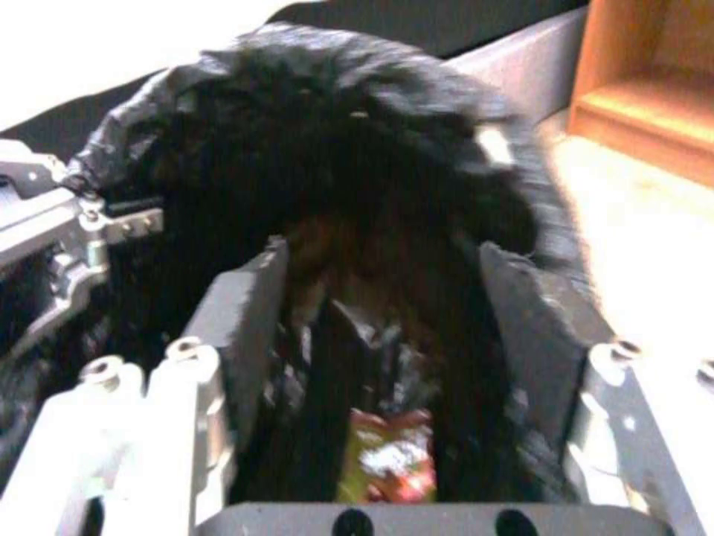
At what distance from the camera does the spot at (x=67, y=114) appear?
17.3 inches
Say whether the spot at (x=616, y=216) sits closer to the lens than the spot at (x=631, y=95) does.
Yes
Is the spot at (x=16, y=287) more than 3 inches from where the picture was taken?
Yes
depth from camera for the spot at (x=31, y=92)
16.0 inches
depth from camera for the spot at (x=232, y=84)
7.1 inches
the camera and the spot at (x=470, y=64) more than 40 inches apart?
No
